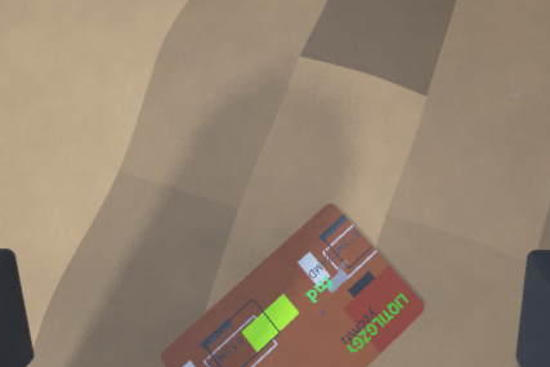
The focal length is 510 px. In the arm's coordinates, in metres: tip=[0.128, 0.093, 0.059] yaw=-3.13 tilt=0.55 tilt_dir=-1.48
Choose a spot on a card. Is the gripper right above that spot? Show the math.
Card: pixel (291, 334)
Spot straight below the gripper: (320, 292)
Offset right in the picture ≈ -0.010 m
Offset up in the picture ≈ -0.015 m
Picture right, in the arm's axes = (cos(yaw), sin(yaw)) = (cos(-3.13), sin(-3.13)) = (-1.000, -0.012)
Picture up, in the arm's axes = (-sin(yaw), cos(yaw)) = (0.012, -1.000)
Move = offset right × picture right + offset up × picture up = -0.010 × (-1.000, -0.012) + (-0.015) × (0.012, -1.000) = (0.010, 0.015) m
Target = tip + move = (0.128, 0.093) + (0.010, 0.015) = (0.138, 0.108) m
Distance to move = √(0.010² + 0.015²) = 0.018 m
Lined up (within 0.02 m)? 0.018 < 0.02, so yes
